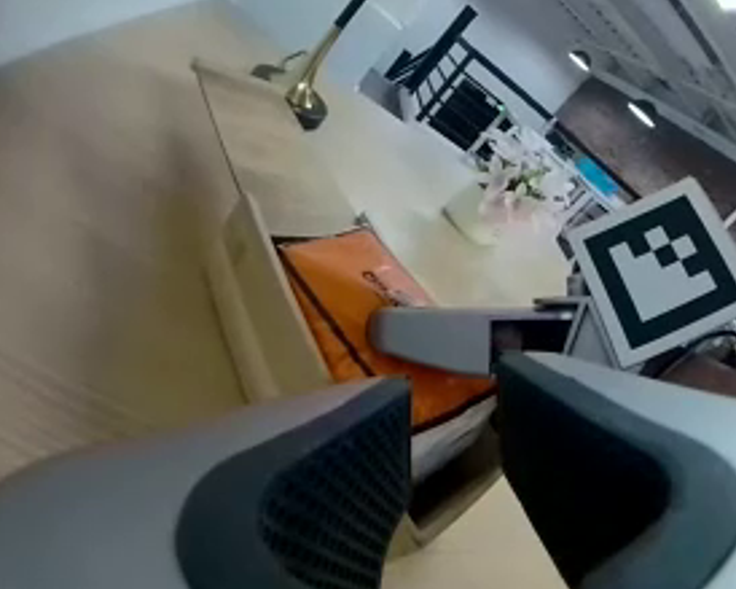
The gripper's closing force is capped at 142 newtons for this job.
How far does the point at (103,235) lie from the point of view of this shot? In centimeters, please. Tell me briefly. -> The distance between the lens and the point at (103,235) is 27.8 cm.
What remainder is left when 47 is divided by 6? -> 5
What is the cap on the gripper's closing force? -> 142 newtons
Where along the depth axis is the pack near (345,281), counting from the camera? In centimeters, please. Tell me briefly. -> In camera coordinates, the pack near (345,281) has a depth of 25.4 cm.
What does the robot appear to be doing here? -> It seems to be handling an orange package in an open wooden box or drawer.
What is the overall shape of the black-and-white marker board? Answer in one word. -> Square
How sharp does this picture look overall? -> The picture is rather soft and blurry, with little fine detail.
